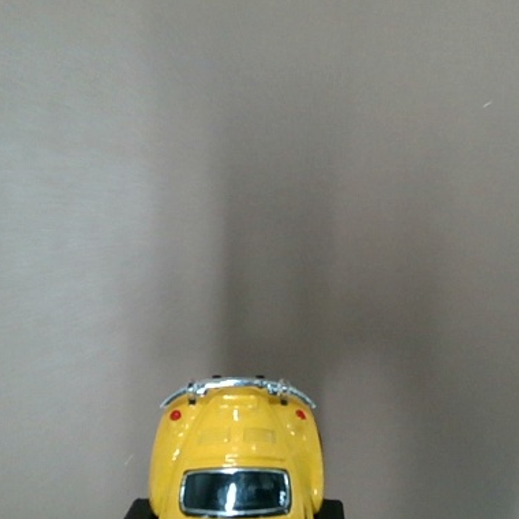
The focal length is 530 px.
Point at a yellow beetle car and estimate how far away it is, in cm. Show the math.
Location: (235, 469)
Endpoints: (156, 514), (313, 514)
Apparent size = 313 - 156 = 157 px
True size ≈ 3.7 cm
Distance = focal length · true size / apparent size = 530 · 3.7 / 157 = 12.5 cm
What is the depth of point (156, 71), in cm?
21.6
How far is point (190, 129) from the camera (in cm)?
22.2
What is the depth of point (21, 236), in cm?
21.9
